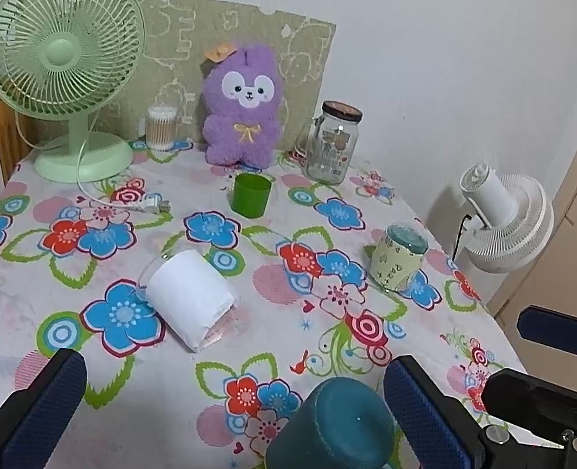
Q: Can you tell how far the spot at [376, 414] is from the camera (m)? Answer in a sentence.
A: Seen from the camera, the spot at [376, 414] lies at a depth of 0.187 metres.
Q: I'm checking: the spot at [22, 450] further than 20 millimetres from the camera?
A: Yes
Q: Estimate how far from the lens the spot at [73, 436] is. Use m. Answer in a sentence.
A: Looking through the camera, the spot at [73, 436] is about 0.208 metres away.
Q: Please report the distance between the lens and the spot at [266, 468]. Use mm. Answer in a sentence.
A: Relative to the camera, the spot at [266, 468] sits at a depth of 229 millimetres.
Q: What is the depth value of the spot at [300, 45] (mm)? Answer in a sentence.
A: Seen from the camera, the spot at [300, 45] lies at a depth of 626 millimetres.
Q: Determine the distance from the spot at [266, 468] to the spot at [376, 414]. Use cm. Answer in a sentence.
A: Measured point to point, the spot at [266, 468] and the spot at [376, 414] are 10.7 centimetres apart.
